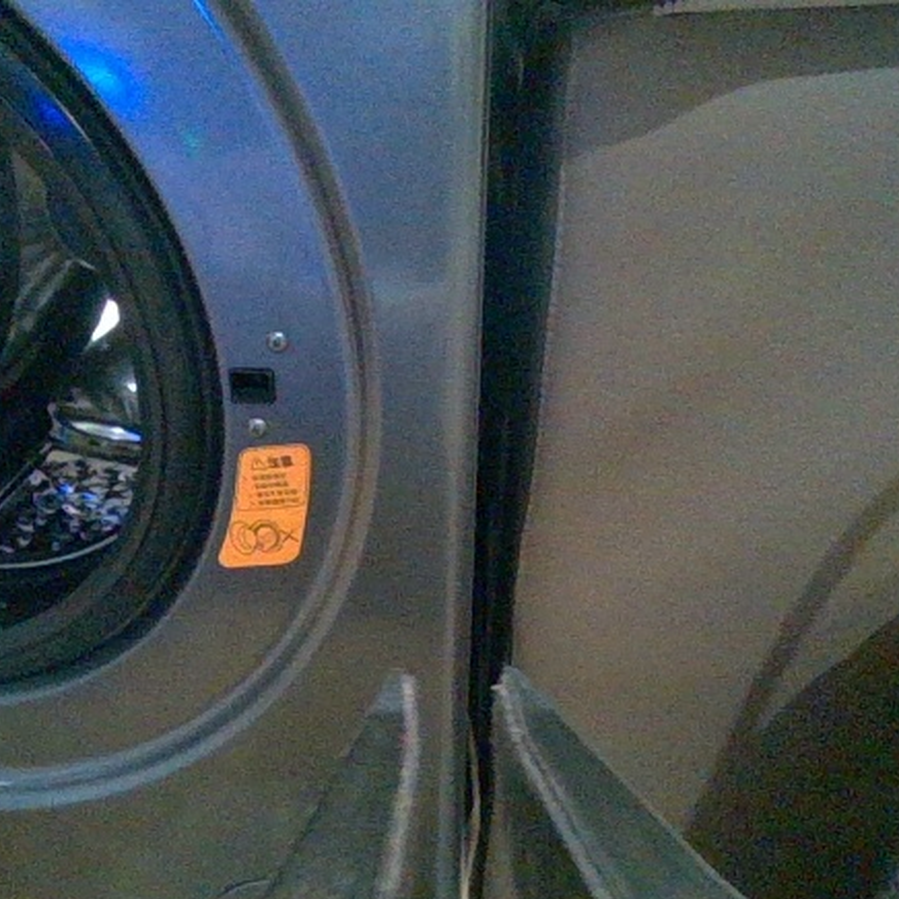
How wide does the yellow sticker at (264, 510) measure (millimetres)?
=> 33mm
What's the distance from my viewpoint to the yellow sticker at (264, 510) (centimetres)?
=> 35.3cm
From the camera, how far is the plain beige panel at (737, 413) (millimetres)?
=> 329mm
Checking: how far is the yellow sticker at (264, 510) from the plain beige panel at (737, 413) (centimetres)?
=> 19.8cm
